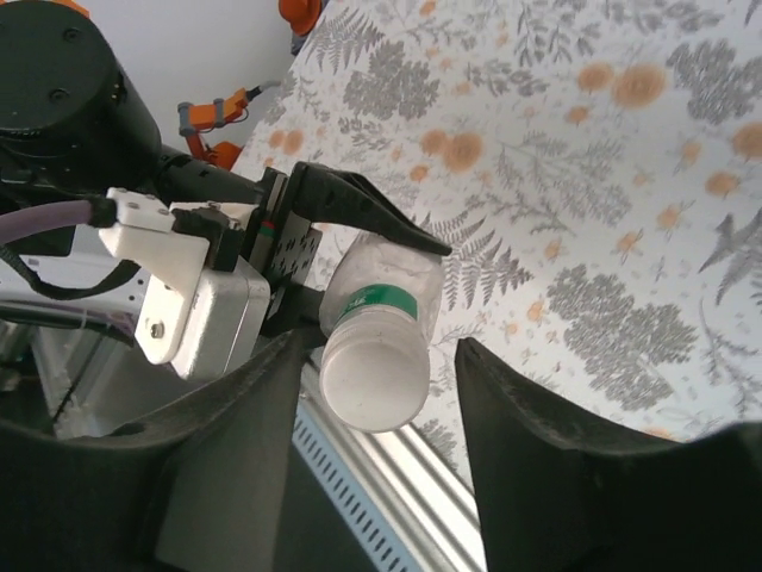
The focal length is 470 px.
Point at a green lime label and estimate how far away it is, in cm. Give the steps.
Position in the image: (385, 294)
Endpoints: (348, 301), (416, 302)
Span in pixels = sqrt((416 - 348)^2 + (302 - 301)^2) = 68 px
Real span: about 3.0 cm
Depth = focal length * real span / span in pixels = 470 * 3.0 / 68 = 20.7 cm
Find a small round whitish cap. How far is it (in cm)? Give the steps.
Position in the image: (374, 372)
Endpoints: (375, 312), (375, 431)
Span in pixels = 431 - 312 = 119 px
Real span: about 4.3 cm
Depth = focal length * real span / span in pixels = 470 * 4.3 / 119 = 17.0 cm
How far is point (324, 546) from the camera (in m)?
0.510
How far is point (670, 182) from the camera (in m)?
0.384
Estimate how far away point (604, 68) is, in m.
0.435
